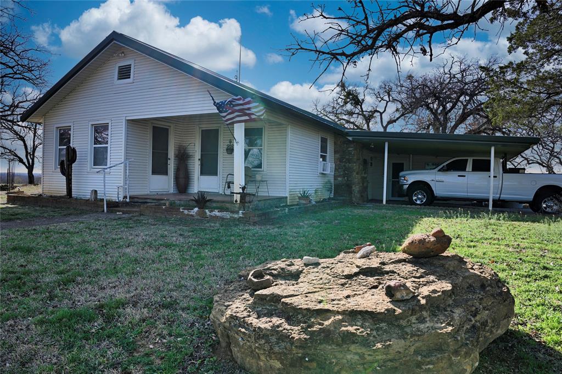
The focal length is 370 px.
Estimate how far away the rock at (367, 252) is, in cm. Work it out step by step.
Endpoints: (356, 257), (375, 246)
Real size ≈ 20.4 cm
Size in pixels = √((375 − 356)² + (257 − 246)²) = 22 px
Depth = focal length × real size ÷ size in pixels = 370 × 20.4 ÷ 22 = 343.1 cm
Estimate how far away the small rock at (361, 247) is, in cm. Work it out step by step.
Endpoints: (354, 252), (370, 243)
Real size ≈ 18.7 cm
Size in pixels = √((370 − 354)² + (252 − 243)²) = 18 px
Depth = focal length × real size ÷ size in pixels = 370 × 18.7 ÷ 18 = 384.4 cm
